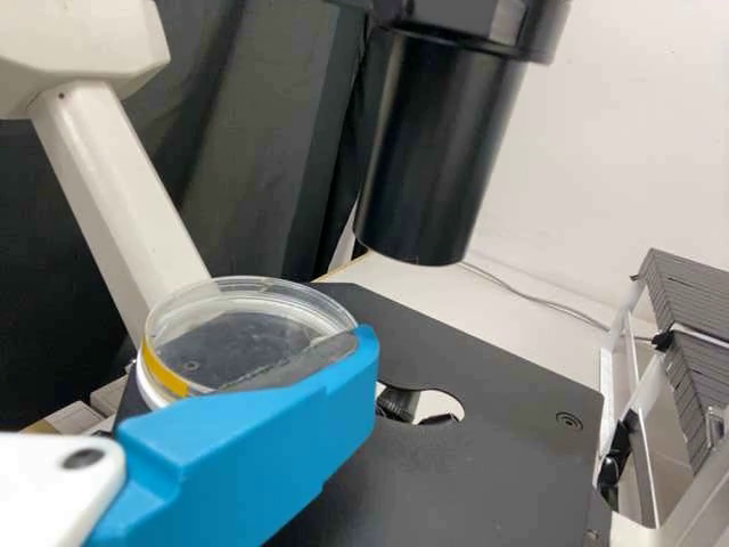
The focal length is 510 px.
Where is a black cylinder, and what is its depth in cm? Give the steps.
Pixel: (441, 108)
Edges: (396, 257), (449, 43)
Size in the image = √((449 − 396)² + (257 − 43)²) = 220 px
Real size ≈ 7.4 cm
Depth = focal length × real size ÷ size in the image = 510 × 7.4 ÷ 220 = 17.2 cm
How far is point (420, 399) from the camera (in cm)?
25.6
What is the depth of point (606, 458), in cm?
43.8
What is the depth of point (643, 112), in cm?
73.9
